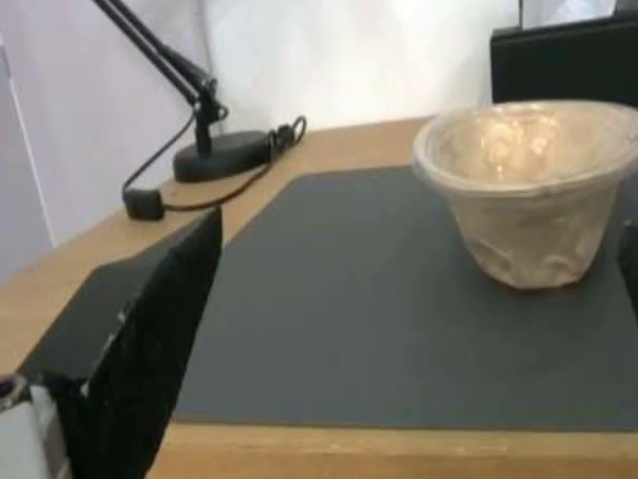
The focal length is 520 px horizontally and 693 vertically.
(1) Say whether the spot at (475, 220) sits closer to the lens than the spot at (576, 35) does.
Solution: yes
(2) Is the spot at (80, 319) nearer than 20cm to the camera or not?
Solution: yes
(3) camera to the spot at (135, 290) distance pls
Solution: Somewhere near 9.8cm.
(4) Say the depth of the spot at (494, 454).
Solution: It's about 22.2cm away.
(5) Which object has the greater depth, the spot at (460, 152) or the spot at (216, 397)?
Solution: Farther: the spot at (460, 152)
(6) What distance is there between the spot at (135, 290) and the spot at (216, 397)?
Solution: About 21.5cm apart.
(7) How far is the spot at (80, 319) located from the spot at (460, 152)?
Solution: They're about 33.6cm apart.
